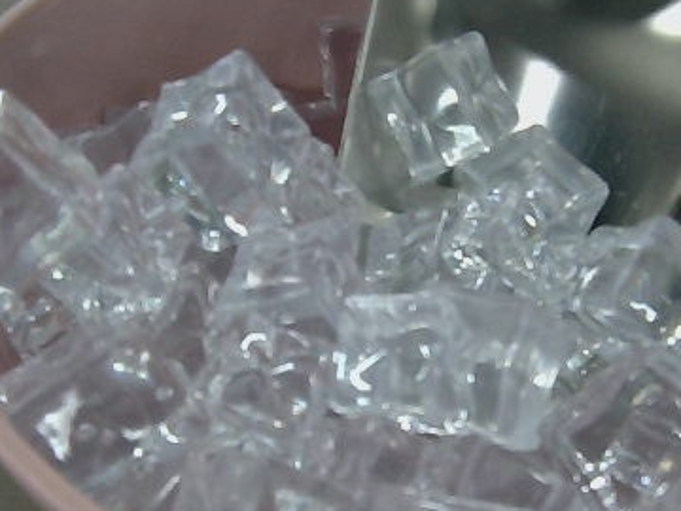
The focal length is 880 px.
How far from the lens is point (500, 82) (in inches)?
7.46

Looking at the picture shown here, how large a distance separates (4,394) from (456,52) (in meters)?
0.113

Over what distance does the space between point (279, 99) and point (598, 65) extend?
0.078 metres

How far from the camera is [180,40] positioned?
0.720 feet

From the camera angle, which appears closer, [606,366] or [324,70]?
[606,366]

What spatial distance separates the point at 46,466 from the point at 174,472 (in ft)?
0.091

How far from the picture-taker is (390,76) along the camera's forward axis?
0.191 meters

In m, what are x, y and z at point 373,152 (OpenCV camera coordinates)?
(0.007, -0.023, 0.196)

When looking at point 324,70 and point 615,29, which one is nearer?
point 615,29

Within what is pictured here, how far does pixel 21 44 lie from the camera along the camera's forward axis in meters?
0.190

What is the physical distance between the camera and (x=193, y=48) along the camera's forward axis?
0.222 m

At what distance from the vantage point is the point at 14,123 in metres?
0.168

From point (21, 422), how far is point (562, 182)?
0.372ft

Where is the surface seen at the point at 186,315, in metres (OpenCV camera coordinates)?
(-0.031, 0.012, 0.175)

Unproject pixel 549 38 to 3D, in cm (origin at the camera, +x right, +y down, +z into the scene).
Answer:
(4.4, -4.5, 18.8)

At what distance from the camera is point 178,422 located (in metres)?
0.165

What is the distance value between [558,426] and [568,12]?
86 millimetres

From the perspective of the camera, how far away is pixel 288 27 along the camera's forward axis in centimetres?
23.2

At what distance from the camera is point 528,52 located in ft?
0.622

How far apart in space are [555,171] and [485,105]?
0.021 meters
